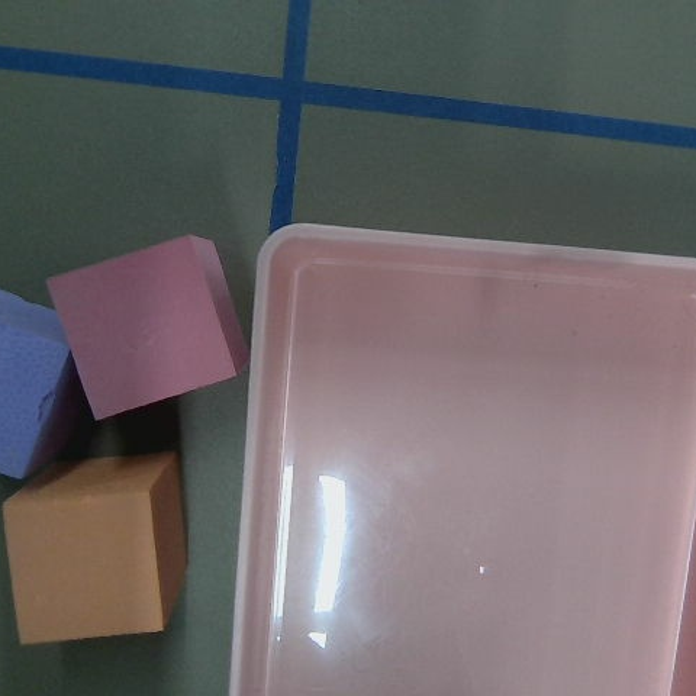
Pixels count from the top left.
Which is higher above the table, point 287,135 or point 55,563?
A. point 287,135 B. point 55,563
B.

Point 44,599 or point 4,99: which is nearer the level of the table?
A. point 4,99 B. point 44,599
A.

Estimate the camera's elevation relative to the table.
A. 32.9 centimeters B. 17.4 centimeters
A.

